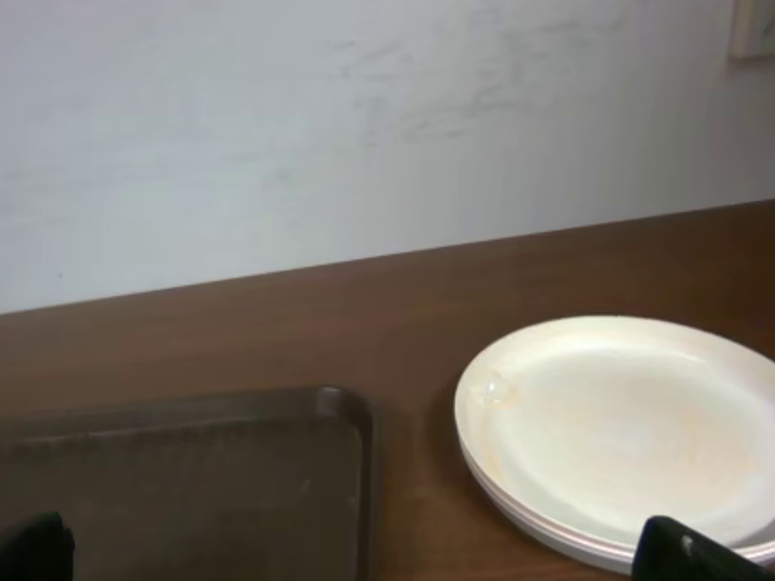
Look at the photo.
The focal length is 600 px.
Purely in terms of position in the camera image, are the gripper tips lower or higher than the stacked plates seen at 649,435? lower
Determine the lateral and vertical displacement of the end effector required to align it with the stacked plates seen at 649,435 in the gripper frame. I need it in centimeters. 16.5 right / 12.0 down
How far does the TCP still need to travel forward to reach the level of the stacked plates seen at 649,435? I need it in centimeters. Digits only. 20.2
